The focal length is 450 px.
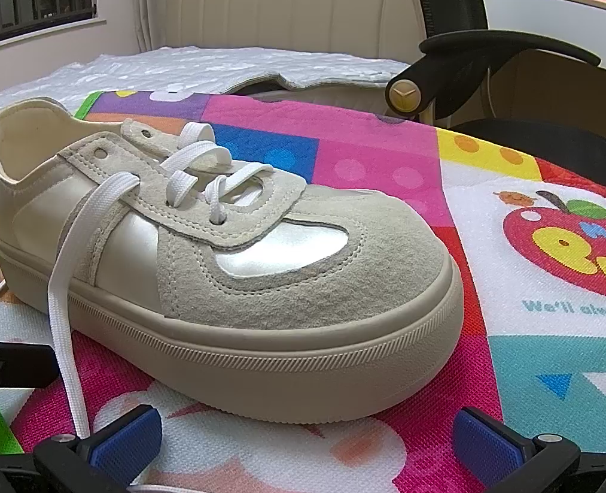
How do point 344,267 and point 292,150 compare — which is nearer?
point 344,267

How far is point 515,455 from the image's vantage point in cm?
8.7

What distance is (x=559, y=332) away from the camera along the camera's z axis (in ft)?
0.594

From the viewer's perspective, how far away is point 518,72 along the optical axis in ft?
3.900

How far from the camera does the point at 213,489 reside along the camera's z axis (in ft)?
0.425

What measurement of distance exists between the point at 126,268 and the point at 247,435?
0.072 meters

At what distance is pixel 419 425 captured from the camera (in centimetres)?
14.9

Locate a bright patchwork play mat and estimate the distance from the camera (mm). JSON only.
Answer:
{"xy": [571, 318], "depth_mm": 189}

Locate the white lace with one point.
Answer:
(180, 188)

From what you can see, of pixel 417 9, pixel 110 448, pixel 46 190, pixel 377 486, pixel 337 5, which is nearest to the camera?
pixel 110 448

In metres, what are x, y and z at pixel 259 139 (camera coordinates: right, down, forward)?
(-0.033, -0.083, 0.342)

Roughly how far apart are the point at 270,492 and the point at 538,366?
0.119 meters

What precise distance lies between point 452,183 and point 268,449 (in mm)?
243

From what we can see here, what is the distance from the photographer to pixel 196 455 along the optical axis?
0.140 meters

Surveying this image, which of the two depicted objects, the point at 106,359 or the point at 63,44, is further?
the point at 63,44

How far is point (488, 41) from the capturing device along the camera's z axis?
52.8 centimetres

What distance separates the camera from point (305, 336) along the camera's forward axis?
0.129m

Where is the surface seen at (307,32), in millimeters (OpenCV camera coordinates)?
(14, -691, 1336)

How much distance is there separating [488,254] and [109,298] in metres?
0.194
